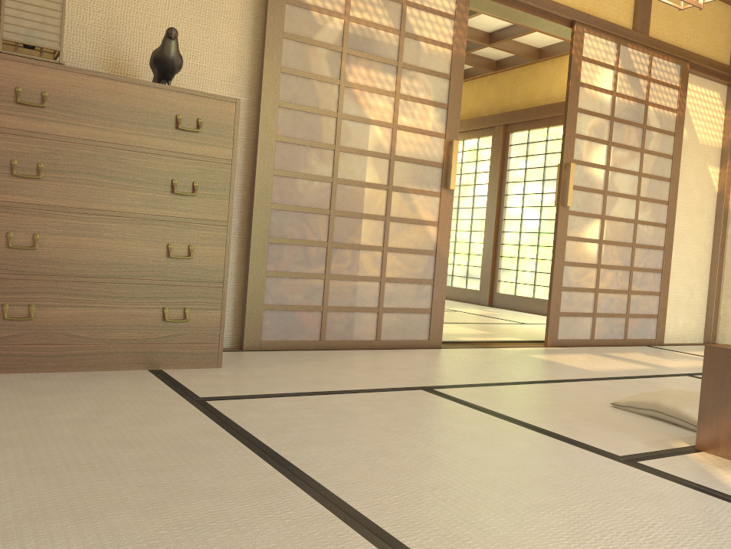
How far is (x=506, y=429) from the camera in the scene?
7.64 ft

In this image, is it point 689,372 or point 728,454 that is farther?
point 689,372

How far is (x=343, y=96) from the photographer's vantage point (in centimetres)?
380

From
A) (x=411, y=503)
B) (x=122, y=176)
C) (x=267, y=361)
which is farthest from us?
(x=267, y=361)

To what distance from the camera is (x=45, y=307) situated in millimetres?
2639

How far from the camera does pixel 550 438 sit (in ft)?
7.35

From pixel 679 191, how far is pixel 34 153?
4.89m

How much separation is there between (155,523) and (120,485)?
0.75ft

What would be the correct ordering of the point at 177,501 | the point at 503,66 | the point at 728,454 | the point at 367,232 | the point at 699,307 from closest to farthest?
1. the point at 177,501
2. the point at 728,454
3. the point at 367,232
4. the point at 699,307
5. the point at 503,66

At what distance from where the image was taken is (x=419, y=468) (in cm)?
182

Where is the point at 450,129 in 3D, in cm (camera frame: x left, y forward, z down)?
(-52, 419, -89)

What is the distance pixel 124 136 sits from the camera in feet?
9.00

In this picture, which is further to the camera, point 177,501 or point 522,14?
point 522,14

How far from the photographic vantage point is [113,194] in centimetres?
274

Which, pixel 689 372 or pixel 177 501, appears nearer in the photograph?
pixel 177 501

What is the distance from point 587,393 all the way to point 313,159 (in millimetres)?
1863

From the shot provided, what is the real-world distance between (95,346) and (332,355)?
1.28 metres

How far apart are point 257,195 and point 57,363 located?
1.33 m

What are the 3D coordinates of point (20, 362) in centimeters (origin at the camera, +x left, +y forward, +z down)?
(132, 261, 34)

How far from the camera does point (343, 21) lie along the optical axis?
3765mm

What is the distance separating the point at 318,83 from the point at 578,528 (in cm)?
283

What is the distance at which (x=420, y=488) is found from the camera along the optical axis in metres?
1.67

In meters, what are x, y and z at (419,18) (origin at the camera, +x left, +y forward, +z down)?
(-0.32, 4.02, -1.51)
